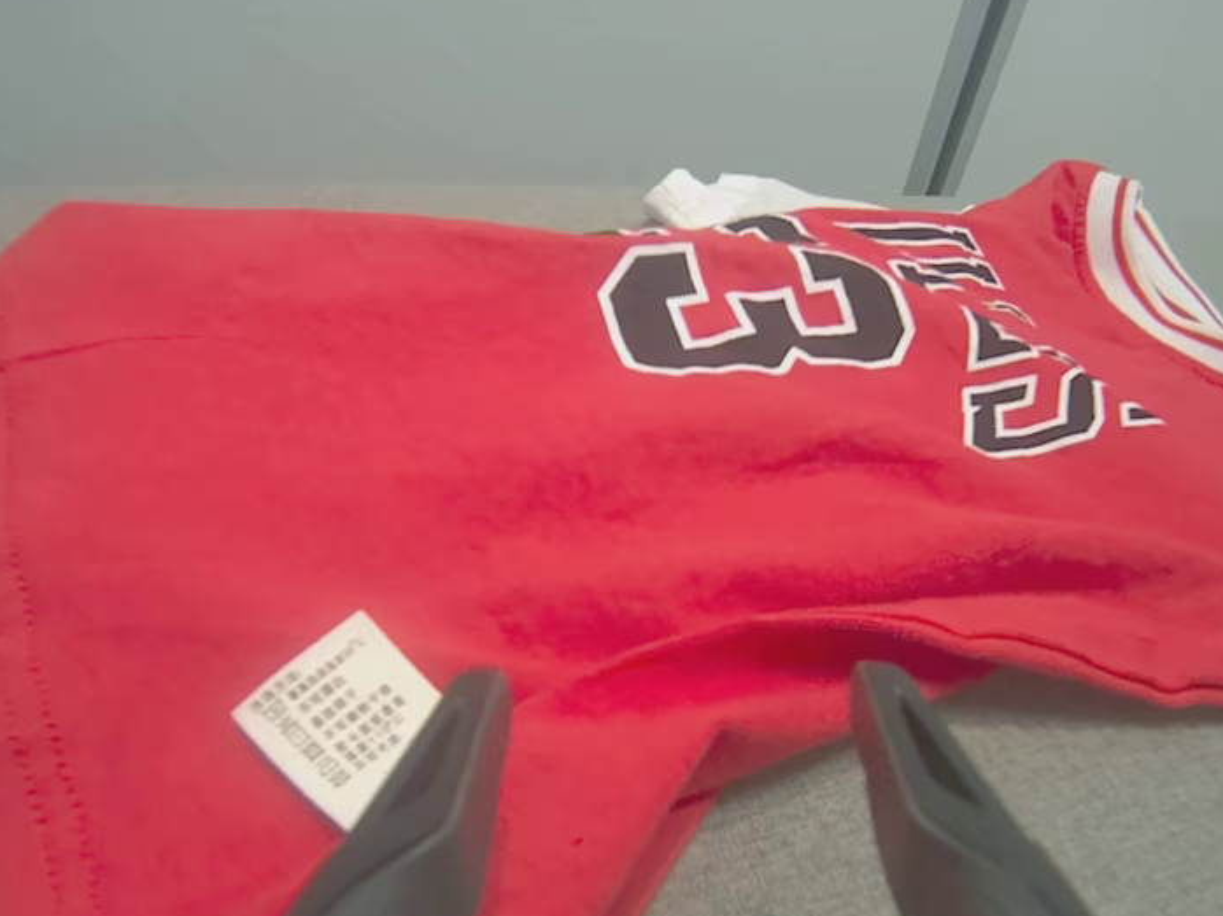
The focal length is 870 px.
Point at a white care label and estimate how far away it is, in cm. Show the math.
Pixel: (333, 717)
Endpoints: (286, 775), (408, 661)
Size in the image = √((408 − 286)² + (775 − 661)²) = 167 px
True size ≈ 2.5 cm
Depth = focal length × true size ÷ size in the image = 870 × 2.5 ÷ 167 = 13.0 cm
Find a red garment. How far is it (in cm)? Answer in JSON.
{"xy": [684, 466], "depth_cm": 18.9}
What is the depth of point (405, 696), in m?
0.142
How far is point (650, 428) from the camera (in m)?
0.191
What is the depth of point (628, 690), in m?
0.154
